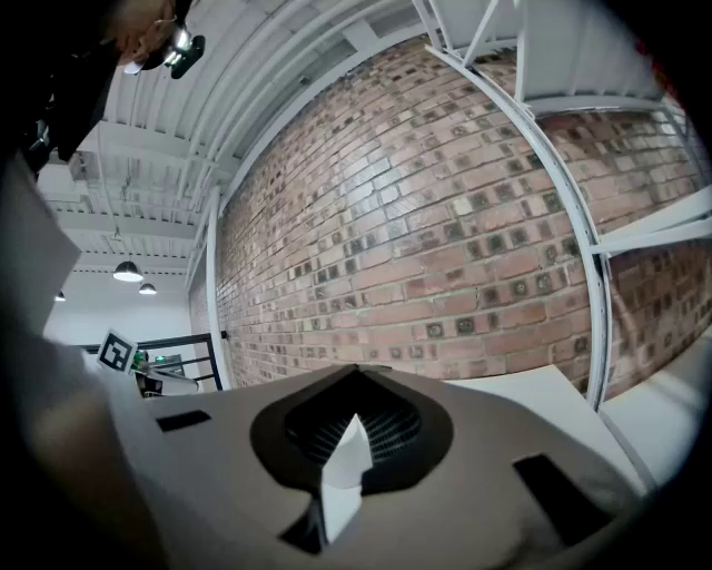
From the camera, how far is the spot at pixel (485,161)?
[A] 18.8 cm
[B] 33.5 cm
B
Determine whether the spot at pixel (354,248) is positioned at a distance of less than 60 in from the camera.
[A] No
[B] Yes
B
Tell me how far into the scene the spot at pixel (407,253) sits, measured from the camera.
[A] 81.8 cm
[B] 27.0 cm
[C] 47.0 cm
C
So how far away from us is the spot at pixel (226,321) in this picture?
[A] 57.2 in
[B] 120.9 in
A
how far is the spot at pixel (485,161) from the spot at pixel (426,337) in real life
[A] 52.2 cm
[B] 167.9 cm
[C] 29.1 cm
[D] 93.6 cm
A
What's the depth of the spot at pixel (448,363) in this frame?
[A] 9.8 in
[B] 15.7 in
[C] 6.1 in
B
